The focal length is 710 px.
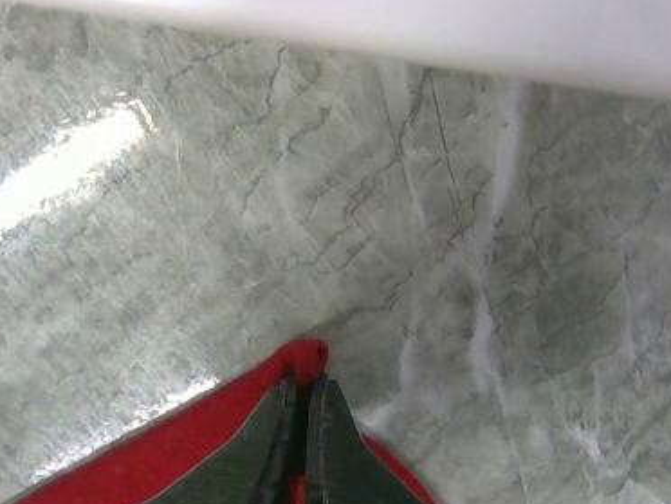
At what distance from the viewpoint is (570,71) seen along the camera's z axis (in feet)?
0.15

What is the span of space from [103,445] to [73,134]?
68 mm

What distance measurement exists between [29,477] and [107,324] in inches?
1.75

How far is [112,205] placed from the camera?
0.14 metres

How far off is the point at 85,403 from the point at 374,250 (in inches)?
2.80

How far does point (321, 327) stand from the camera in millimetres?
146

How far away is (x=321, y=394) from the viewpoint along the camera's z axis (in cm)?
13.3

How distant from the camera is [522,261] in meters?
0.14

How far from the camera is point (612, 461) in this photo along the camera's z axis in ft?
0.51

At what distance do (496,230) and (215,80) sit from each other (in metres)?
0.06

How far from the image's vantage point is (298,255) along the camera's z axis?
0.463 ft

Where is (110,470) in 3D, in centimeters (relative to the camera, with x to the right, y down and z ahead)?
(-5.1, 4.9, 15.7)

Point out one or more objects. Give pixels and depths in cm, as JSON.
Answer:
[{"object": "red cloth", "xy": [156, 448], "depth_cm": 15.5}]

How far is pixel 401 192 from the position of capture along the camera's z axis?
0.450 ft

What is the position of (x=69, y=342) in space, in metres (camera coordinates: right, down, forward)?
(-0.056, 0.019, 0.147)
